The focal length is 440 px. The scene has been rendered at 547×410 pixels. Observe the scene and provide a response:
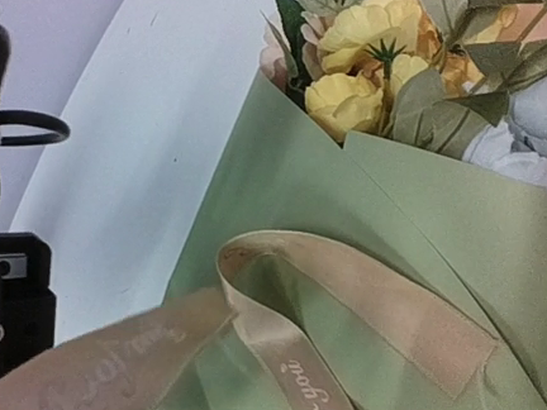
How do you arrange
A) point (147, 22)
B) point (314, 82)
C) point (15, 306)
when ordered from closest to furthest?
1. point (15, 306)
2. point (314, 82)
3. point (147, 22)

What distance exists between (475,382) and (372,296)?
5.1 centimetres

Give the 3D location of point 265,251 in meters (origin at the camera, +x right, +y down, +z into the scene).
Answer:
(-0.004, 0.021, 0.199)

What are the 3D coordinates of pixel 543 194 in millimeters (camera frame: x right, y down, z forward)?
(79, -4, 112)

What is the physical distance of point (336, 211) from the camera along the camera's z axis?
0.18 meters

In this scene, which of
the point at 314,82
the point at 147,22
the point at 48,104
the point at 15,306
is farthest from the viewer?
the point at 48,104

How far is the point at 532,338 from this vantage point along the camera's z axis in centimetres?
10.7

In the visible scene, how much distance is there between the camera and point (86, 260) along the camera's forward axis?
1.293ft

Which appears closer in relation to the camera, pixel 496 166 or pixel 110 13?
pixel 496 166

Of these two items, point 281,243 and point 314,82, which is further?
point 314,82

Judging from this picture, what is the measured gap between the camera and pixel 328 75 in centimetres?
22.9

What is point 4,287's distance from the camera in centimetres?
13.9

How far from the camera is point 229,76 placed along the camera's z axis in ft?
1.19

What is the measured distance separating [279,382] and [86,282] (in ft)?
0.89

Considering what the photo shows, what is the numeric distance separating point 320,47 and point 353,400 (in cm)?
18.0

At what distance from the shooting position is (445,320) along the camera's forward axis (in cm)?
13.3

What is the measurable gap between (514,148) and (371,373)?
0.09 meters

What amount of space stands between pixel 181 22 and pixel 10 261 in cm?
40.0

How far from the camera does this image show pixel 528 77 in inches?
5.80

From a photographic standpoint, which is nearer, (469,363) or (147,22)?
(469,363)

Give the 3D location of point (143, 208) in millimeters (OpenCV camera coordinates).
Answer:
(-112, 2, 366)

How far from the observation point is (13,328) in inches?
5.44

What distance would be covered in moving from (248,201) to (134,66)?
1.133 feet
